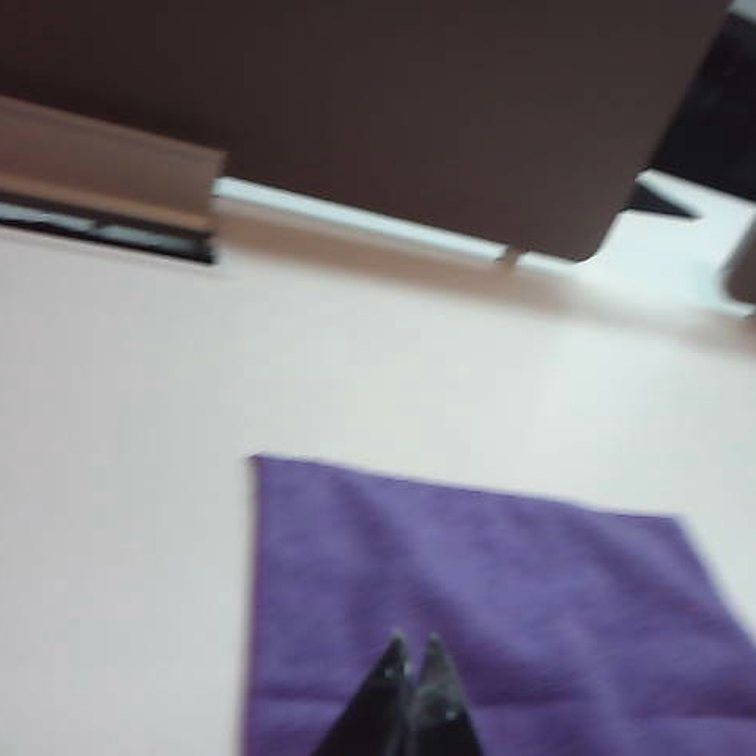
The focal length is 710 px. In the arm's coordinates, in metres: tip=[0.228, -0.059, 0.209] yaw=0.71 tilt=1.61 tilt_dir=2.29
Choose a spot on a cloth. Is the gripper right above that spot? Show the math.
Cloth: pixel (503, 615)
Going straight down, the gripper lands: below the picture
Error right in the picture ≈ 0.081 m
Error up in the picture ≈ 0.206 m
Picture right, in the arm's axes = (cos(yaw), sin(yaw)) = (cos(0.71), sin(0.71)) = (0.758, 0.652)
Picture up, in the arm's axes = (-sin(yaw), cos(yaw)) = (-0.652, 0.758)
Move = error right × picture right + error up × picture up = 0.081 × (0.758, 0.652) + 0.206 × (-0.652, 0.758) = (-0.073, 0.209) m
Goal = tip + move = (0.228, -0.059) + (-0.073, 0.209) = (0.155, 0.150) m
Distance to move = √((-0.073)² + 0.209²) = 0.221 m
Lined up (within 0.02 m)? 0.221 ≥ 0.02, so no
